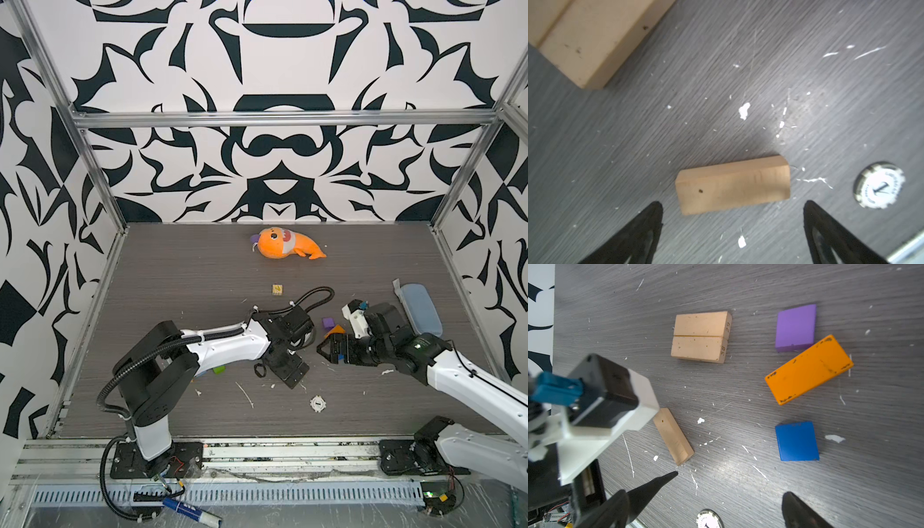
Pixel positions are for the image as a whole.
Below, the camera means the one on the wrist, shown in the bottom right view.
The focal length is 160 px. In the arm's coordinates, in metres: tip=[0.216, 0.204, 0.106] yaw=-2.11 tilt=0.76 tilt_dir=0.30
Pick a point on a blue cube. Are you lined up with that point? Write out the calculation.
Blue cube: pixel (796, 440)
Where the gripper would land, going straight down: (755, 459)
Gap right in the picture: about 0.041 m
Gap up in the picture: about 0.025 m
Picture right, in the arm's axes = (cos(yaw), sin(yaw)) = (cos(-2.11), sin(-2.11)) = (-0.513, -0.858)
Picture up, in the arm's axes = (-sin(yaw), cos(yaw)) = (0.858, -0.513)
Move = gap right * picture right + gap up * picture up = 0.041 * (-0.513, -0.858) + 0.025 * (0.858, -0.513) = (0.000, -0.048) m
Target = tip + move = (0.216, 0.204) + (0.000, -0.048) = (0.216, 0.156) m
Length of the move = sqrt(0.000^2 + (-0.048)^2) = 0.048 m
Lined up (within 0.02 m)? 0.048 >= 0.02, so no
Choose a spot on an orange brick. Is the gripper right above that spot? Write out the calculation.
Orange brick: pixel (809, 368)
Where the gripper would land, going straight down: (755, 459)
Gap right in the picture: about 0.050 m
Gap up in the picture: about 0.081 m
Picture right, in the arm's axes = (cos(yaw), sin(yaw)) = (cos(-2.11), sin(-2.11)) = (-0.513, -0.858)
Picture up, in the arm's axes = (-sin(yaw), cos(yaw)) = (0.858, -0.513)
Move = gap right * picture right + gap up * picture up = 0.050 * (-0.513, -0.858) + 0.081 * (0.858, -0.513) = (0.044, -0.084) m
Target = tip + move = (0.216, 0.204) + (0.044, -0.084) = (0.260, 0.120) m
Length of the move = sqrt(0.044^2 + (-0.084)^2) = 0.095 m
Lined up (within 0.02 m)? 0.095 >= 0.02, so no
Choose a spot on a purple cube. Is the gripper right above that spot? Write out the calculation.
Purple cube: pixel (795, 327)
Where the gripper would land, going straight down: (755, 459)
Gap right in the picture: about 0.041 m
Gap up in the picture: about 0.116 m
Picture right, in the arm's axes = (cos(yaw), sin(yaw)) = (cos(-2.11), sin(-2.11)) = (-0.513, -0.858)
Picture up, in the arm's axes = (-sin(yaw), cos(yaw)) = (0.858, -0.513)
Move = gap right * picture right + gap up * picture up = 0.041 * (-0.513, -0.858) + 0.116 * (0.858, -0.513) = (0.078, -0.095) m
Target = tip + move = (0.216, 0.204) + (0.078, -0.095) = (0.294, 0.109) m
Length of the move = sqrt(0.078^2 + (-0.095)^2) = 0.123 m
Lined up (within 0.02 m)? 0.123 >= 0.02, so no
